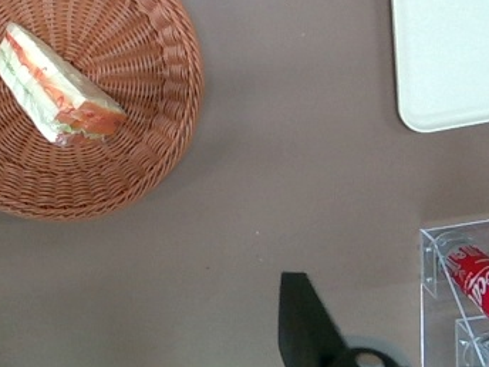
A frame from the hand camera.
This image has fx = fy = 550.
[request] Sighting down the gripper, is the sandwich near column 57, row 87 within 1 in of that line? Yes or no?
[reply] no
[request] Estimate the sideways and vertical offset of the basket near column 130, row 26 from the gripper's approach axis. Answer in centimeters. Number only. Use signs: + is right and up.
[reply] [-2.0, 6.3]
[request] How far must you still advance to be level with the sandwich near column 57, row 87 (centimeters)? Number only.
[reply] 33.5
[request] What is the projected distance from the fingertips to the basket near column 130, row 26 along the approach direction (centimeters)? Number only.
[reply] 43.0
